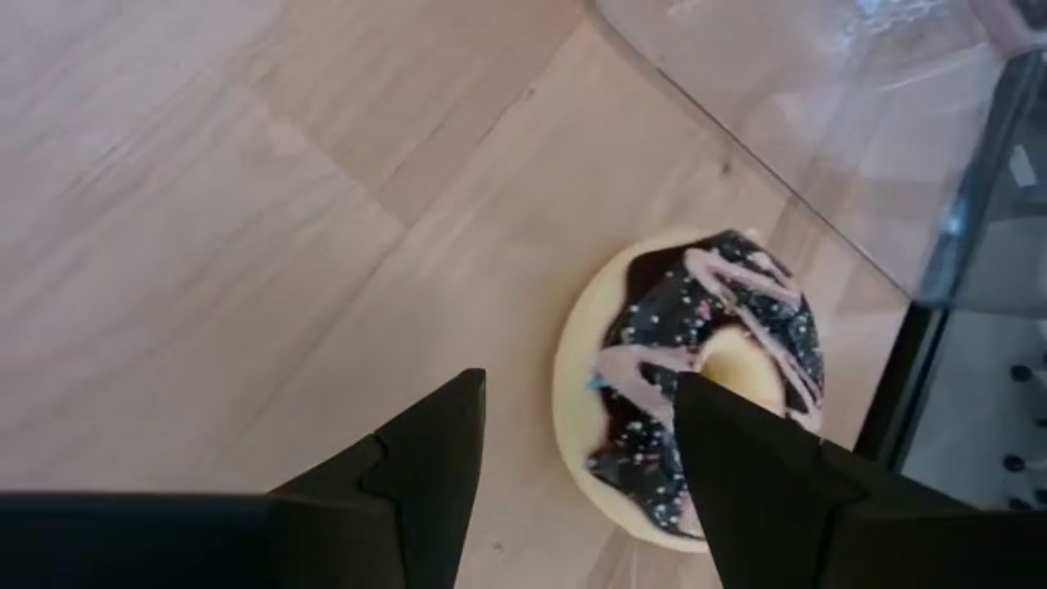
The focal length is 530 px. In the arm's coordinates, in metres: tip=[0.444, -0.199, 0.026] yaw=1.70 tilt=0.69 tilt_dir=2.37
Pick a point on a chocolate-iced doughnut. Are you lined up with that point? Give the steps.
Chocolate-iced doughnut: at (658, 324)
Going straight down, the gripper lands at: (497, 379)
Offset right in the picture ≈ 0.034 m
Offset up in the picture ≈ 0.015 m
Picture right, in the arm's axes = (cos(yaw), sin(yaw)) = (cos(1.70), sin(1.70)) = (-0.129, 0.992)
Picture up, in the arm's axes = (-sin(yaw), cos(yaw)) = (-0.992, -0.129)
Move = offset right × picture right + offset up × picture up = 0.034 × (-0.129, 0.992) + 0.015 × (-0.992, -0.129) = (-0.019, 0.032) m
Goal = tip + move = (0.444, -0.199) + (-0.019, 0.032) = (0.425, -0.167) m
Length of the move = √((-0.019)² + 0.032²) = 0.037 m
Lined up (within 0.02 m)? 0.037 ≥ 0.02, so no
